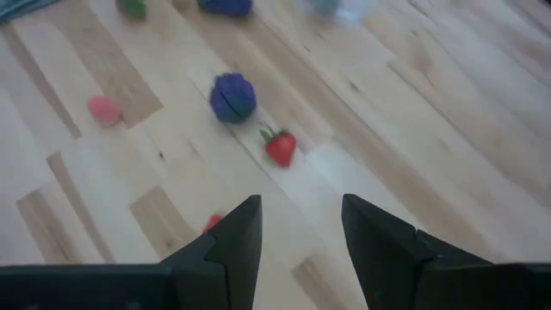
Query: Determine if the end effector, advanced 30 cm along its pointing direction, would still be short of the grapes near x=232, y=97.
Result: nope
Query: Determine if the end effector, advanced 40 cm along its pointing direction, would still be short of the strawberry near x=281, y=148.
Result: nope
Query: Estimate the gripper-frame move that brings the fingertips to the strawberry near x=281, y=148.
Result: left by 0.2 in, down by 1.4 in, forward by 6.7 in
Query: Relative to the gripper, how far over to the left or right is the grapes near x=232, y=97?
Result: left by 2.1 in
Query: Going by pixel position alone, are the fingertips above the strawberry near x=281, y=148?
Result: nope
